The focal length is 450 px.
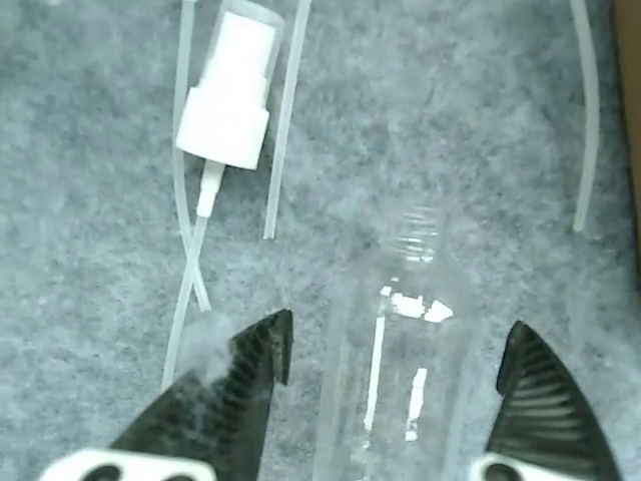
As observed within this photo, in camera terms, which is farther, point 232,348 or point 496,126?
point 496,126

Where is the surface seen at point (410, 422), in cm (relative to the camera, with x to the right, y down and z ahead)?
(2.7, 6.3, 15.8)

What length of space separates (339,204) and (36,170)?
93 millimetres

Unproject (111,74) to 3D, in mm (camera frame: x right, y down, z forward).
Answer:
(-65, -49, 133)

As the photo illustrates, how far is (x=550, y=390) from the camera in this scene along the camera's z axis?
0.093 meters

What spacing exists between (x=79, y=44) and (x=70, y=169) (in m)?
0.037

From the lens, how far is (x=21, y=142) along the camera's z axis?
0.136 metres

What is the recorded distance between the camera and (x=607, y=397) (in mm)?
157

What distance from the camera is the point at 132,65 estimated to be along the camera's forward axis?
13.2 centimetres

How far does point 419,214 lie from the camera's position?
14.3 cm

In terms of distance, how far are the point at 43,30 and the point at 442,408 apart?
172 mm

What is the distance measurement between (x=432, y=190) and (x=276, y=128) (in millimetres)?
52

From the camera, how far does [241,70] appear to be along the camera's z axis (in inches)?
4.73

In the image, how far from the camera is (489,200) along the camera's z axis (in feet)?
0.468

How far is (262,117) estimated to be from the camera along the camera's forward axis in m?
0.126

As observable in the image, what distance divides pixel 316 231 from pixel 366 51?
5.6 centimetres

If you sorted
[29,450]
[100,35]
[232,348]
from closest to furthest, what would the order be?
1. [232,348]
2. [100,35]
3. [29,450]

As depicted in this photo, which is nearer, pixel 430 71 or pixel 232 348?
pixel 232 348

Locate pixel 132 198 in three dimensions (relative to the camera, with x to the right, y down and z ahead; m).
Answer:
(-0.062, -0.013, 0.141)

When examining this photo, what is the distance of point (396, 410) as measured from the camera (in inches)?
6.18

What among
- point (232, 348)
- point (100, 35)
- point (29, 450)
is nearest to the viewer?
point (232, 348)

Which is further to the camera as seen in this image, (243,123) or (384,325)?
(384,325)

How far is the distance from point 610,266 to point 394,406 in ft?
0.280
